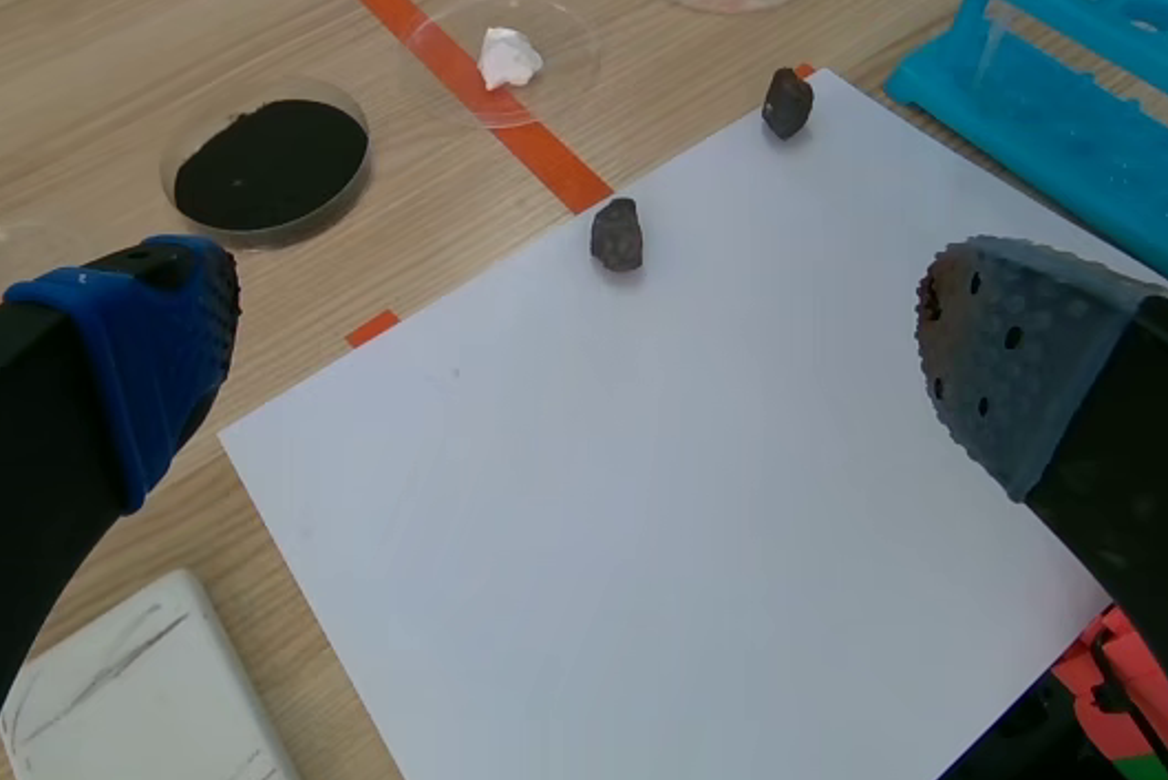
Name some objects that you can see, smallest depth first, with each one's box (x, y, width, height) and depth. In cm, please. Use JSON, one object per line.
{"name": "dark gray rock", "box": [592, 199, 51, 75], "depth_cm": 31.5}
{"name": "dark gray rock", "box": [762, 68, 53, 71], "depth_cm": 34.6}
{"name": "black powder", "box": [174, 99, 195, 133], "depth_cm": 36.5}
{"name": "petri dish", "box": [161, 77, 212, 173], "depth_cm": 36.6}
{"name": "white crumpled piece", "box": [479, 27, 64, 64], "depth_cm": 37.8}

